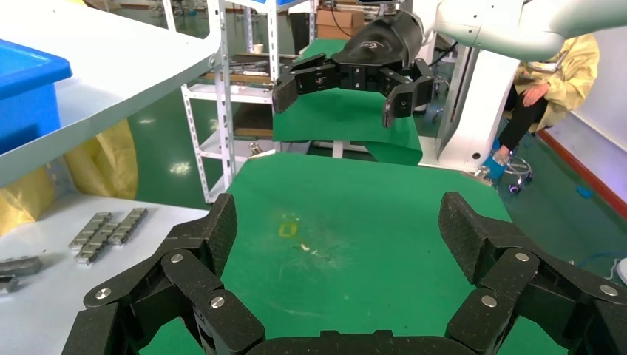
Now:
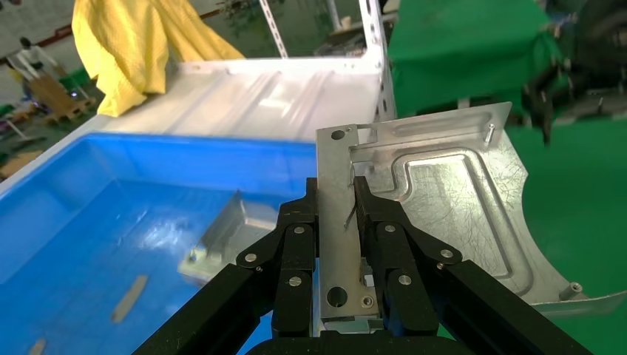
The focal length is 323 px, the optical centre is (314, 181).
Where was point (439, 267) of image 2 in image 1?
on the gripper
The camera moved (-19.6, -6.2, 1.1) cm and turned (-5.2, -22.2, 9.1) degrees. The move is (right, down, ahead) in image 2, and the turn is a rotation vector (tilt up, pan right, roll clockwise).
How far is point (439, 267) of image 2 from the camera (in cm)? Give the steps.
Same point in image 1: it moves with the camera, so can't triangulate
Depth by eye ≈ 10.3 cm
